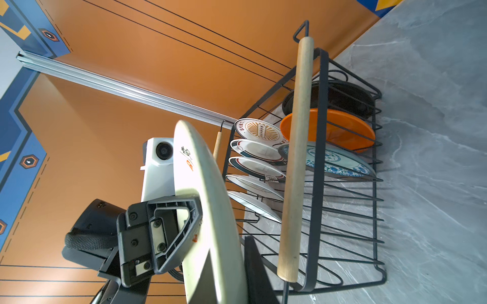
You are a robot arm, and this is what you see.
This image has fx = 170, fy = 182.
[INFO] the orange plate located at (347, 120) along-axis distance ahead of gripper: 7in
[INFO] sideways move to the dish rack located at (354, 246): 8in to the right
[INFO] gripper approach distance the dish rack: 5in
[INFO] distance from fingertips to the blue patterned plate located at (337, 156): 8in
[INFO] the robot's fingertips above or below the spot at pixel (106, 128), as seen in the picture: below
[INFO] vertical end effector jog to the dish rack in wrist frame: 7in down
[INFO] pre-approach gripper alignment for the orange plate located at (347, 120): 6in to the right; 0in up
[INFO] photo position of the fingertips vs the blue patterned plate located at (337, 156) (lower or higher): lower
